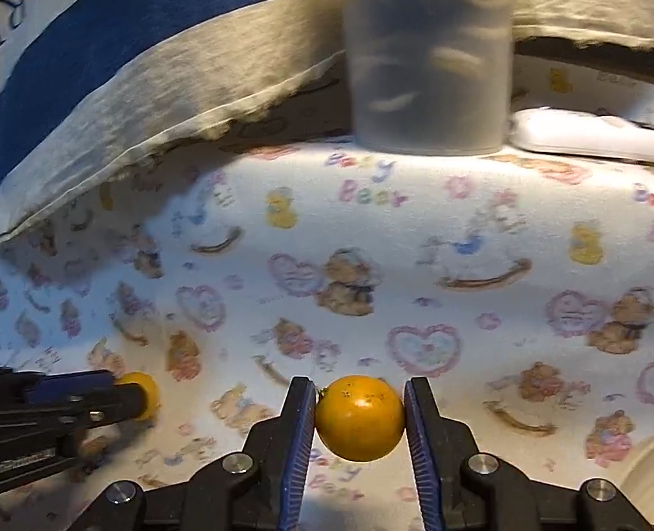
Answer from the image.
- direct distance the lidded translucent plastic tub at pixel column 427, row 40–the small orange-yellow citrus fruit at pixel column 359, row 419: 146 millimetres
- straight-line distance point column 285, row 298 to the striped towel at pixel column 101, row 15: 177 millimetres
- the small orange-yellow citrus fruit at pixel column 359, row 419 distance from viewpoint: 107 millimetres
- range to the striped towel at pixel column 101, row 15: 141 millimetres
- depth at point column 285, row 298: 201 millimetres
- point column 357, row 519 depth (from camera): 155 millimetres
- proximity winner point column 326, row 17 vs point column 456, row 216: Point column 456, row 216
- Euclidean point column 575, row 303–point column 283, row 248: 135 millimetres
